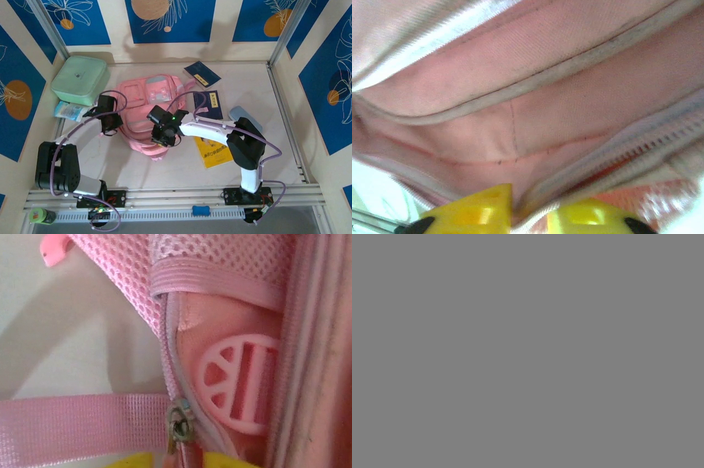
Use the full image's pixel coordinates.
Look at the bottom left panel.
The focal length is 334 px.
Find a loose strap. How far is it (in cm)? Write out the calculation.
Pixel: (36, 434)
Opposite edges: (36, 398), (42, 465)
Size in the image = √((42 - 36)² + (465 - 398)²) = 67 px
Physical size ≈ 2.7 cm
Distance from the camera = focal length · physical size / size in the image = 334 · 2.7 / 67 = 13.5 cm
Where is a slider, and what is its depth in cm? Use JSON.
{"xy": [179, 427], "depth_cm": 10.7}
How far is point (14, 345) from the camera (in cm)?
13.7
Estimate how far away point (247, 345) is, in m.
0.11
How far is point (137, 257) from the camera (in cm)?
11.5
